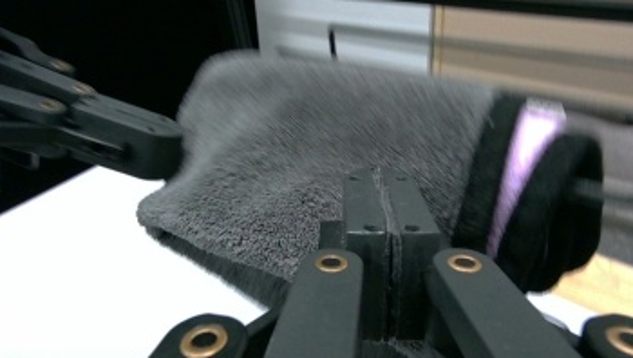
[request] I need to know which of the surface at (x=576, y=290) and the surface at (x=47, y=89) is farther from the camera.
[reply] the surface at (x=576, y=290)
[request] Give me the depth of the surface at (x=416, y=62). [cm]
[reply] around 149.3 centimeters
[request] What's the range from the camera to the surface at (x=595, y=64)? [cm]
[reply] around 112.8 centimeters
